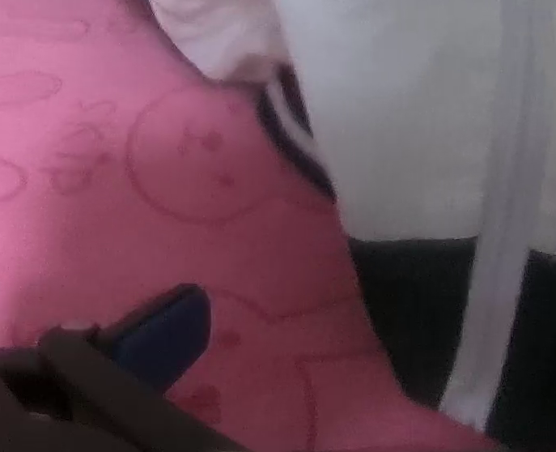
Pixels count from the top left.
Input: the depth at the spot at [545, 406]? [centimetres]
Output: It's about 14.2 centimetres away.
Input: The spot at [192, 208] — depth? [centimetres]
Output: Depth: 20.3 centimetres.
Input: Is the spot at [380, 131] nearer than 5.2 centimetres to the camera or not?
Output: No.
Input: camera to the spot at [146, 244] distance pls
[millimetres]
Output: Around 191 millimetres.
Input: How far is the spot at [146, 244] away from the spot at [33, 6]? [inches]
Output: It comes to 6.4 inches.
